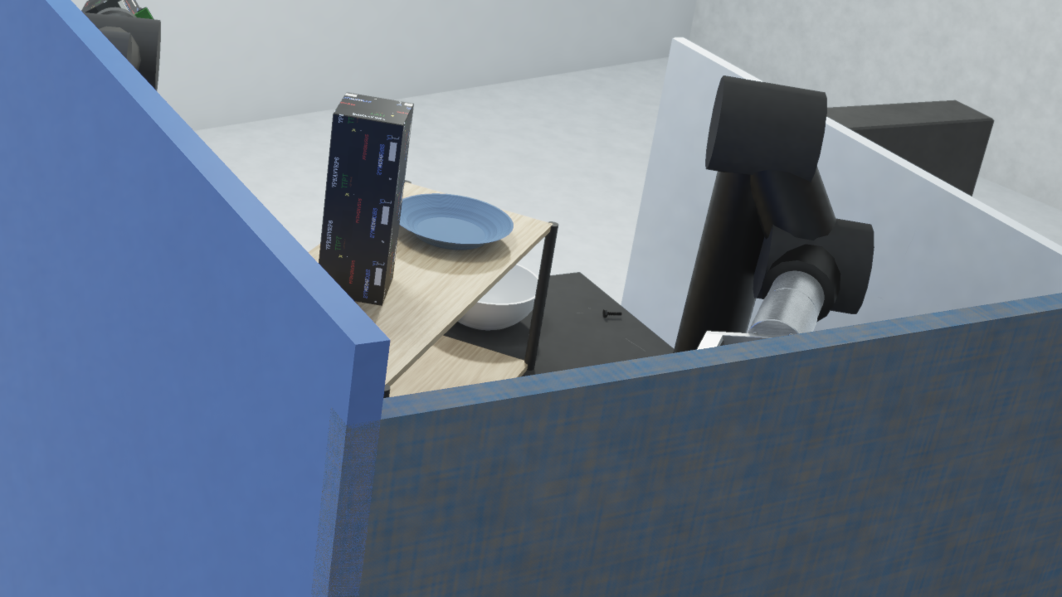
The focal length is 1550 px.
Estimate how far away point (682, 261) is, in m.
2.317
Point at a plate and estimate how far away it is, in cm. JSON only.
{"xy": [454, 220], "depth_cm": 193.4}
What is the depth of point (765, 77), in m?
5.914
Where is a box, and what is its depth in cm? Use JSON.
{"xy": [365, 194], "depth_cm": 164.8}
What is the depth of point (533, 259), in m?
4.174
